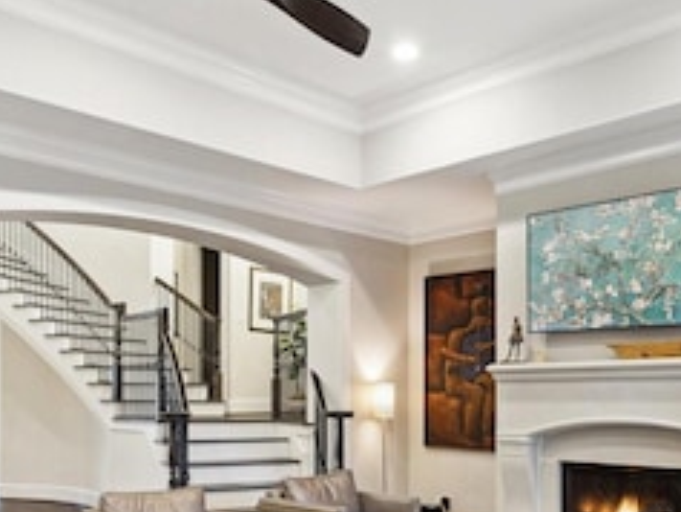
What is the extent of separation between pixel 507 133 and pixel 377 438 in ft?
10.3

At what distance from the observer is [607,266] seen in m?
5.50

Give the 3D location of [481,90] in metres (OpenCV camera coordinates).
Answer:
(0.97, -1.09, 5.74)

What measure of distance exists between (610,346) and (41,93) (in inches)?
153

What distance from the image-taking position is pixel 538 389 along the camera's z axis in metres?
5.73

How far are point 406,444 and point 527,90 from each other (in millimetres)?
3539

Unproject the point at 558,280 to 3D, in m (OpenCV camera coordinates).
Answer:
(1.56, 0.20, 5.74)

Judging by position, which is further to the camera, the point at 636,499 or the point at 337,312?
the point at 337,312

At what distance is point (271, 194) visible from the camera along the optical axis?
6.56 m

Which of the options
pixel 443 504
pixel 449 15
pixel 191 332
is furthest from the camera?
pixel 191 332

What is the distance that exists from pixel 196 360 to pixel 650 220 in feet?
21.9

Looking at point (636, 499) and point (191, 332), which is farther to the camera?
point (191, 332)

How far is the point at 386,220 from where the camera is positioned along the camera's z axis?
746 centimetres

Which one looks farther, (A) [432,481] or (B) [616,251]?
(A) [432,481]

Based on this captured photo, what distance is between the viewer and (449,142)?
587 cm

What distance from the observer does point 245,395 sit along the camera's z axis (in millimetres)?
10553

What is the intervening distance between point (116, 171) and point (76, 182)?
29 centimetres

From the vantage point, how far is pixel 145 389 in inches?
336

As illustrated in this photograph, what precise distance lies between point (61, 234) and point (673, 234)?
8147 millimetres

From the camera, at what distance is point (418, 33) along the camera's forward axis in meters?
5.13

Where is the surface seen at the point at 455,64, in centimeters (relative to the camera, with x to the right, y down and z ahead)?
(76, -122, 557)

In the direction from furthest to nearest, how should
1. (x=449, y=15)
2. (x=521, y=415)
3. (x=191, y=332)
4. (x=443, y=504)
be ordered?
(x=191, y=332) > (x=443, y=504) > (x=521, y=415) > (x=449, y=15)

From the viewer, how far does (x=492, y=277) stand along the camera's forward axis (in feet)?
23.6
